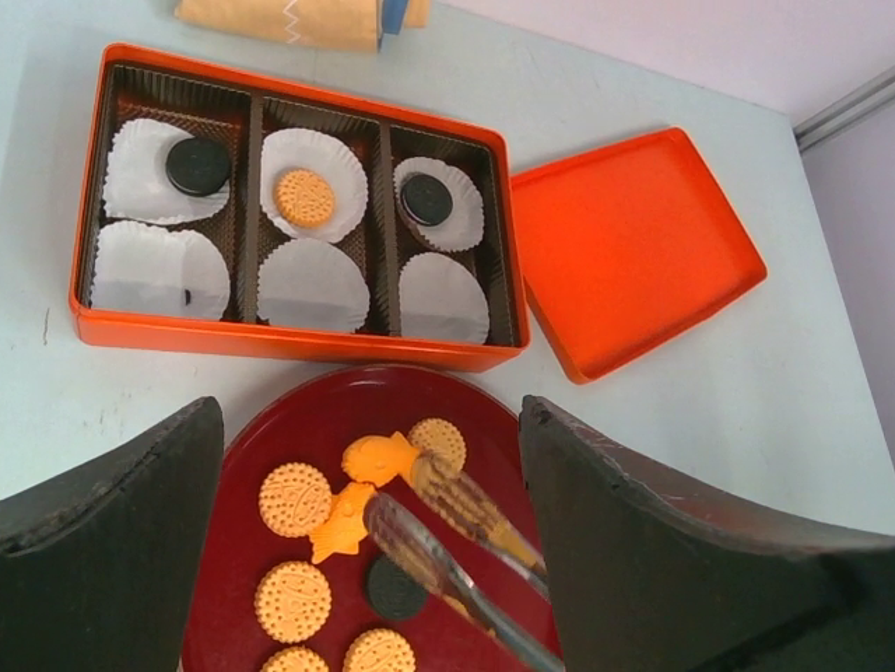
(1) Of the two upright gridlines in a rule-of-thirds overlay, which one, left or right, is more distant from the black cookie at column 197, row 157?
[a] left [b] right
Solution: b
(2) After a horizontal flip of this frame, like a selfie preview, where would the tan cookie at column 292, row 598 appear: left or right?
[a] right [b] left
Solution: a
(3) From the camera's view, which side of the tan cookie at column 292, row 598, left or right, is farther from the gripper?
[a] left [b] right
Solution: a
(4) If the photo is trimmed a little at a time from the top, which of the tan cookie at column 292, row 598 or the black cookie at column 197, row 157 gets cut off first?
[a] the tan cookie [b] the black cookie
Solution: b
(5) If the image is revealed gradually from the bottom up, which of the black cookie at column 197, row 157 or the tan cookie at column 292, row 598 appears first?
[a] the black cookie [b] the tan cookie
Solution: b
